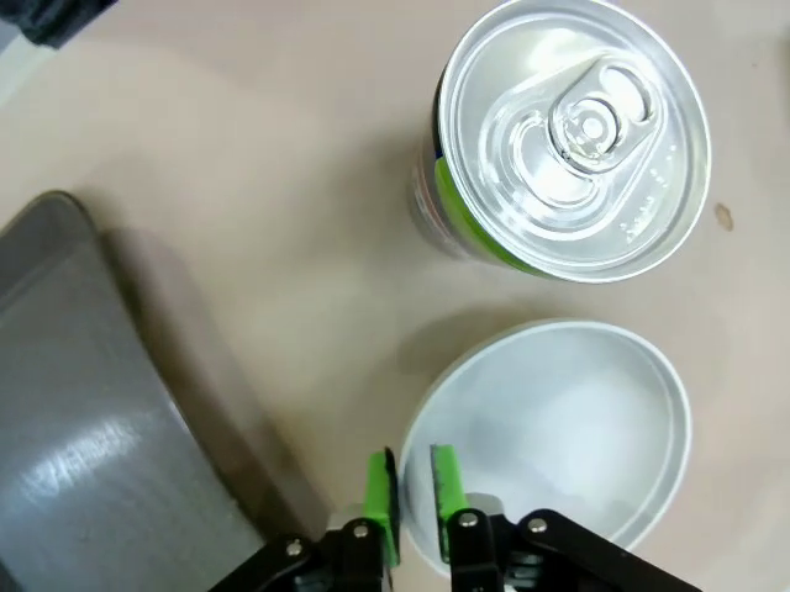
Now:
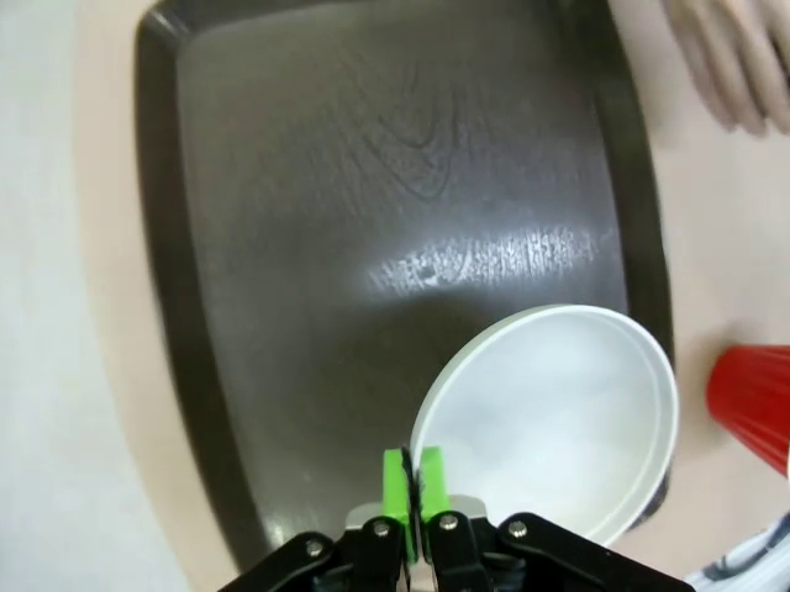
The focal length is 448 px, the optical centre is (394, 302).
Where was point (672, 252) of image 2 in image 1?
hidden
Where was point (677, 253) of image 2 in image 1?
hidden
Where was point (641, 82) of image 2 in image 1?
[235, 312]
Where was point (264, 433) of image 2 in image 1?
out of view
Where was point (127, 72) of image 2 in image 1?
out of view
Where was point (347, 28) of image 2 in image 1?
out of view
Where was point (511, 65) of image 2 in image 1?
[74, 384]
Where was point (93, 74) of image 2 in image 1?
out of view
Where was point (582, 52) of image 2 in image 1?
[133, 321]
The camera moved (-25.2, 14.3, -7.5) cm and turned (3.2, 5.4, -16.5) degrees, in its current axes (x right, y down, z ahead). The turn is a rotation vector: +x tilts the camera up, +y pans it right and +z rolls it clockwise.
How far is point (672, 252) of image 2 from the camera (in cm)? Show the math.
Same point in image 1: hidden, so can't triangulate
Depth ≈ 26.1 cm
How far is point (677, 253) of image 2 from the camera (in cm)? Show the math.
Same point in image 1: hidden, so can't triangulate
Depth ≈ 26.1 cm
